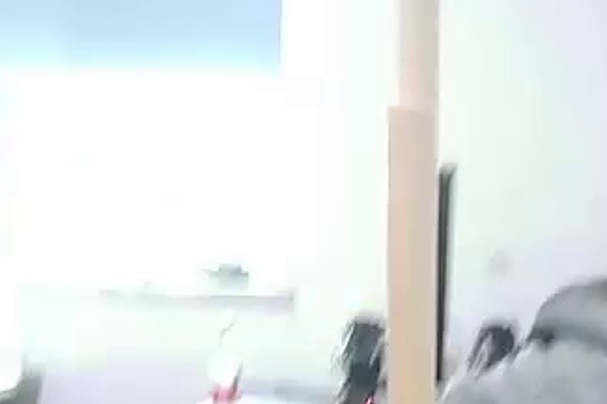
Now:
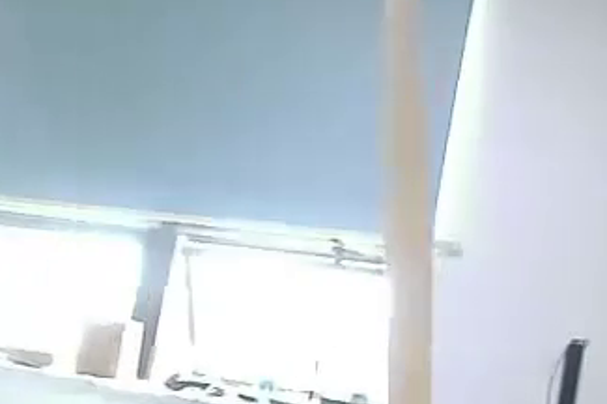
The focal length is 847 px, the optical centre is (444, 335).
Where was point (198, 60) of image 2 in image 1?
out of view
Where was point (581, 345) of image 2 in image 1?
[451, 170]
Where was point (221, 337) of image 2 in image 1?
[70, 213]
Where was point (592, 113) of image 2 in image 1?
out of view
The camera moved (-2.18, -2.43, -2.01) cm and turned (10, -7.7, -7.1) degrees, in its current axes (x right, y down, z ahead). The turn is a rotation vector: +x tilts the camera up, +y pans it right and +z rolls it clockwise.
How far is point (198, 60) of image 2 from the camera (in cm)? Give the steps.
Match in image 1: out of view, so can't triangulate
Depth ≈ 254.2 cm
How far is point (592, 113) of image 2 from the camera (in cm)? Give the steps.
Match in image 1: out of view, so can't triangulate
Depth ≈ 238.6 cm
